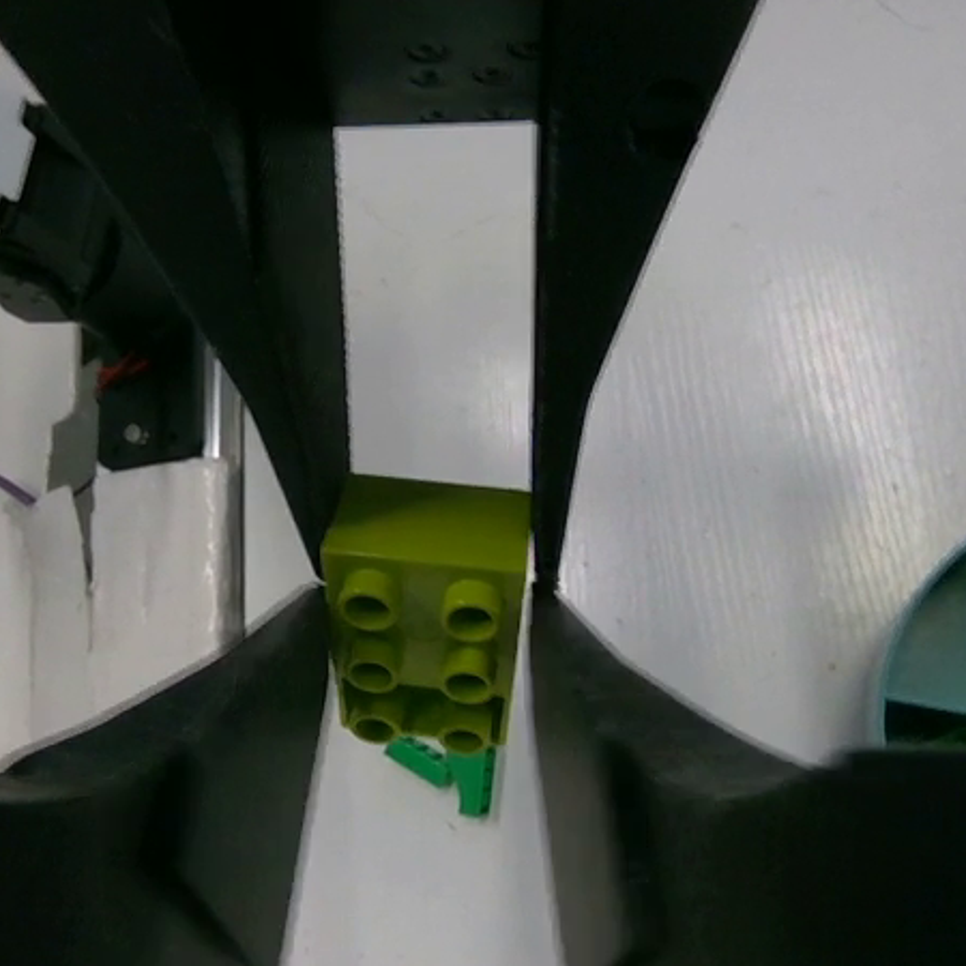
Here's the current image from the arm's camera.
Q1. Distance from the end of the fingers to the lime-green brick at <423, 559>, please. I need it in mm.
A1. Looks like 24 mm.

